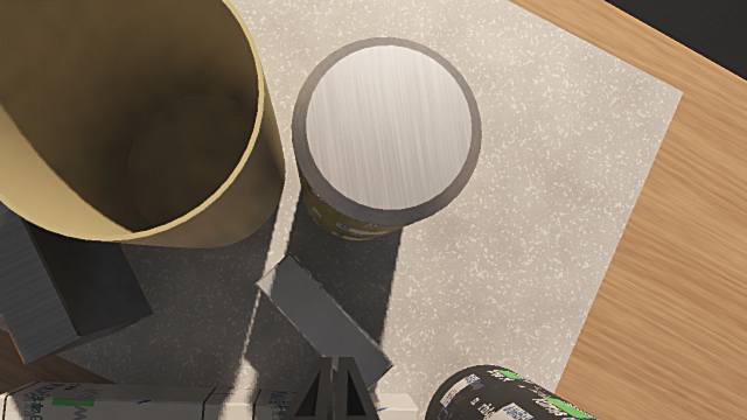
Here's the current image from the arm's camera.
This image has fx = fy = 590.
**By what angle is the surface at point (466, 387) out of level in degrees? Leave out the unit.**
90

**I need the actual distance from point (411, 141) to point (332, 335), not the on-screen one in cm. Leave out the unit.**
11

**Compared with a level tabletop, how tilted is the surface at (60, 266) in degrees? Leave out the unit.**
90

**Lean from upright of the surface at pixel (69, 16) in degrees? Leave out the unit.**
0

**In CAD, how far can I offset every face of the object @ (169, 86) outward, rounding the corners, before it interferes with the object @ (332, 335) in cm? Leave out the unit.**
2

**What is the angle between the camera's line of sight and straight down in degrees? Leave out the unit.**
7

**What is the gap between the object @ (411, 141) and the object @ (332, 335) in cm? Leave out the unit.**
2

